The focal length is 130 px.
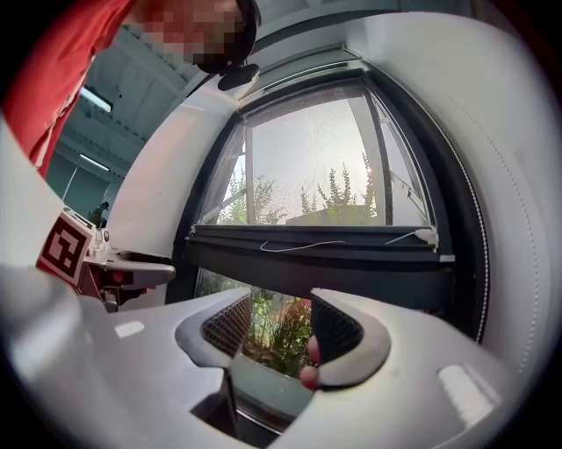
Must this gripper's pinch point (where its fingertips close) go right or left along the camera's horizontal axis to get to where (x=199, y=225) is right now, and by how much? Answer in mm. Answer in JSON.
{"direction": "left", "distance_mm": 270}

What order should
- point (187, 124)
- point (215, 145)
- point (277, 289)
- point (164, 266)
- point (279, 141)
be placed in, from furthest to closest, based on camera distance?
1. point (279, 141)
2. point (215, 145)
3. point (187, 124)
4. point (277, 289)
5. point (164, 266)

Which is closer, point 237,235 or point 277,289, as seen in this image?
point 277,289

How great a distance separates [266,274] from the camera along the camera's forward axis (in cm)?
26.5

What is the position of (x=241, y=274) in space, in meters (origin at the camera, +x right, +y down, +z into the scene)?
(-0.087, 0.117, 0.295)

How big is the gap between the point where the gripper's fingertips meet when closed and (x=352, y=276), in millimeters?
157

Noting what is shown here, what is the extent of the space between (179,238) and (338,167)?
0.69 meters

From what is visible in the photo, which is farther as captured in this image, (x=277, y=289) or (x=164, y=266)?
(x=277, y=289)

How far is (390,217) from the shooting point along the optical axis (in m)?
0.41

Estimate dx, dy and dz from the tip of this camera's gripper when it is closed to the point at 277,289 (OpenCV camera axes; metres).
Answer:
(0.005, 0.075, 0.141)

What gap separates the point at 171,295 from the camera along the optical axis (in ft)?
1.25

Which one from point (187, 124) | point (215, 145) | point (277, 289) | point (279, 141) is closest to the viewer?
point (277, 289)

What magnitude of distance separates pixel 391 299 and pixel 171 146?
735 mm

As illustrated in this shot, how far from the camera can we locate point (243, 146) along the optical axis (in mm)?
696

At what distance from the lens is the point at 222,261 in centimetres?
33.3

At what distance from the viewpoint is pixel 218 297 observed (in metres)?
0.07

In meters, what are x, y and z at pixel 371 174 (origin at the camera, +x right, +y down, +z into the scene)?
(0.371, -0.205, 0.459)

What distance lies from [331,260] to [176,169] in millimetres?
573

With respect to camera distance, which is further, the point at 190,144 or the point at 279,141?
the point at 279,141

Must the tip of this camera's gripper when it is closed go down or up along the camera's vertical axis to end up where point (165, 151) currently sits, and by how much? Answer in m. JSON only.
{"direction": "up", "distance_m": 0.315}

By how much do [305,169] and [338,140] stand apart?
203mm

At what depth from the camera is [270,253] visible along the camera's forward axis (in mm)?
269

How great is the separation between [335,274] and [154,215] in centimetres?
53.6

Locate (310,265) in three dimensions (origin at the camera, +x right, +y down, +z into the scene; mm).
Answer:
(56, 72, 229)

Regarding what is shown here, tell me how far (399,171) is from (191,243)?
757 millimetres

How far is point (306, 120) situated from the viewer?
0.57m

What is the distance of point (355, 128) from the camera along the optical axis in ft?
1.55
